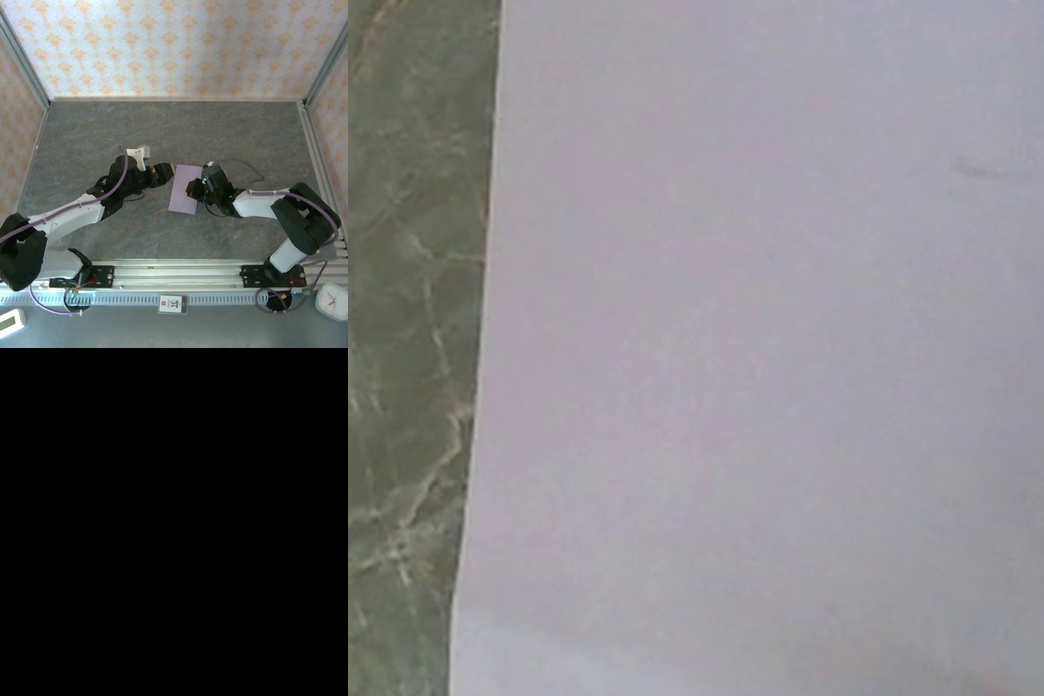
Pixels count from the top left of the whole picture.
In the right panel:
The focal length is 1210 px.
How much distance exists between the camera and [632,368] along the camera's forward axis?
0.462 feet

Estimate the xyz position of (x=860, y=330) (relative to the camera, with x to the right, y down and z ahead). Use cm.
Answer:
(1.6, -0.2, 12.0)

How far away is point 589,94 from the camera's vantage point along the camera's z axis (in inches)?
5.90

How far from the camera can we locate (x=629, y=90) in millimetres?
145

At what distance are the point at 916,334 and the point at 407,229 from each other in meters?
0.09

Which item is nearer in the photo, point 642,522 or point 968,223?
point 968,223

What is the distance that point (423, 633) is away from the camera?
165mm

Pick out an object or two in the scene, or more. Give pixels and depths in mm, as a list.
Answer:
- sheet (977, 192): 113 mm

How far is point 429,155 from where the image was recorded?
172mm

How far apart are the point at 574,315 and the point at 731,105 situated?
0.03m

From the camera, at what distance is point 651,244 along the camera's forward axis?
0.14 metres

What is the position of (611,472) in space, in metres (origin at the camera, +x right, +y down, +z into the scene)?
(-0.010, 0.015, 0.142)

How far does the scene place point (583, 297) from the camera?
0.15 meters

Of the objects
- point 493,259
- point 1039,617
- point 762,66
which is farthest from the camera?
point 493,259

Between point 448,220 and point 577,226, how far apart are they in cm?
2.7

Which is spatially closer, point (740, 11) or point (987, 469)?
point (987, 469)

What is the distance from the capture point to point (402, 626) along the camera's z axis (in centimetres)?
16.8

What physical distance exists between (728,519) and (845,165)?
3.9cm
